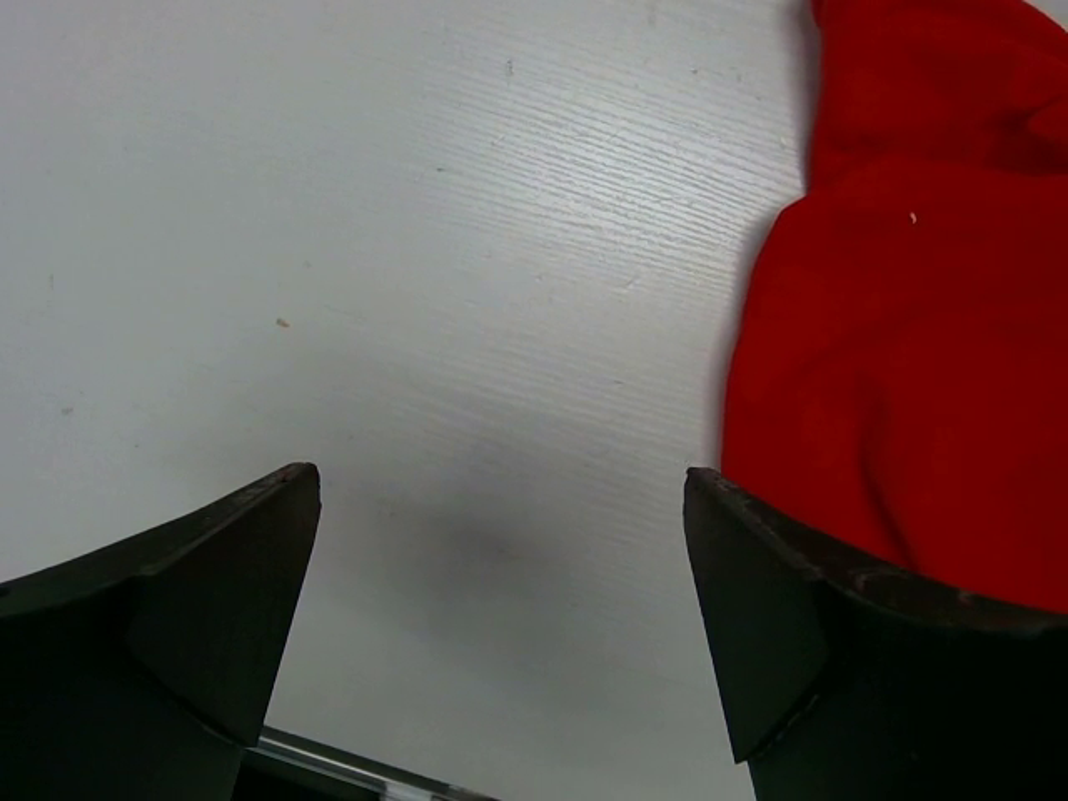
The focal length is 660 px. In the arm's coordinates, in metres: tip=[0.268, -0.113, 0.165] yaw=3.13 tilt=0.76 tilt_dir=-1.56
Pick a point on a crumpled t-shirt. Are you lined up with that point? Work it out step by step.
Crumpled t-shirt: pixel (910, 332)
Spot straight below the gripper: (518, 399)
Gap right in the image ≈ 0.155 m
Gap up in the image ≈ 0.033 m
Image right, in the arm's axes = (cos(yaw), sin(yaw)) = (cos(3.13), sin(3.13)) = (-1.000, 0.012)
Image up, in the arm's axes = (-sin(yaw), cos(yaw)) = (-0.012, -1.000)
Move = gap right × image right + gap up × image up = 0.155 × (-1.000, 0.012) + 0.033 × (-0.012, -1.000) = (-0.155, -0.031) m
Target = tip + move = (0.268, -0.113) + (-0.155, -0.031) = (0.113, -0.144) m
Length of the move = √((-0.155)² + (-0.031)²) = 0.158 m
Lined up (within 0.02 m)? 0.158 ≥ 0.02, so no
